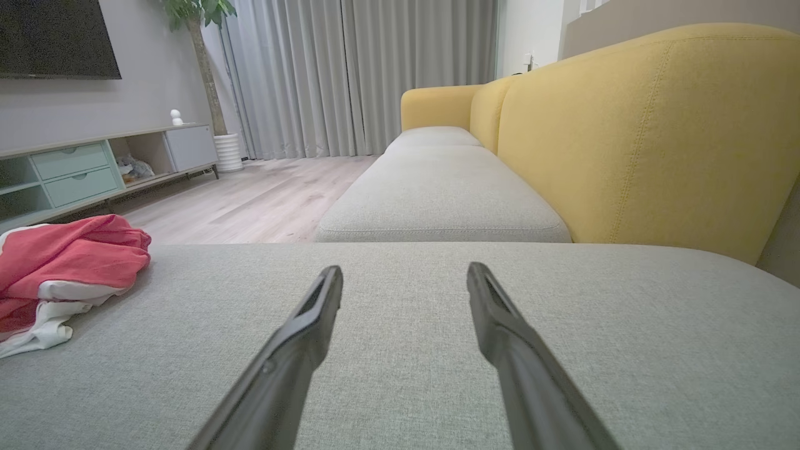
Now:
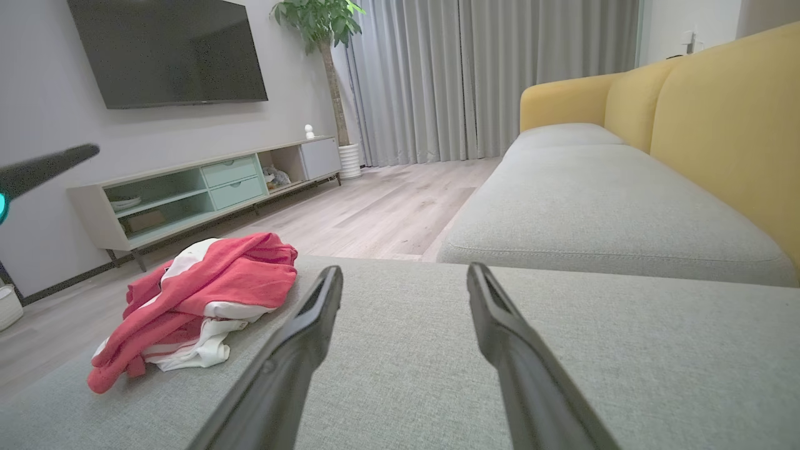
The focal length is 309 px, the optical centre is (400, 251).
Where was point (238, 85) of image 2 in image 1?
[80, 59]
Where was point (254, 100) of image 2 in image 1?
[103, 78]
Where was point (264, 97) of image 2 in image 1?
[116, 75]
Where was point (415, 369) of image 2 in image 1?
[261, 319]
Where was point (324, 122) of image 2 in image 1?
[195, 107]
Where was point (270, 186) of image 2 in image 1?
[127, 179]
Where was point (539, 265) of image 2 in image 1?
[394, 241]
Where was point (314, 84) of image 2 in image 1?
[181, 65]
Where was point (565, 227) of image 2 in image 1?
[415, 210]
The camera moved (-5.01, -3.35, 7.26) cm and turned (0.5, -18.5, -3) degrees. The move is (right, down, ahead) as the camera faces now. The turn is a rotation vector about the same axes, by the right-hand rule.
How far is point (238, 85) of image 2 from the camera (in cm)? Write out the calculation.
Same point in image 1: (80, 59)
Lens distortion: too large to triangulate
Depth ≈ 236.6 cm
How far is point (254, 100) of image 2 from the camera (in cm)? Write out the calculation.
Same point in image 1: (103, 78)
Lens distortion: too large to triangulate
Depth ≈ 251.5 cm
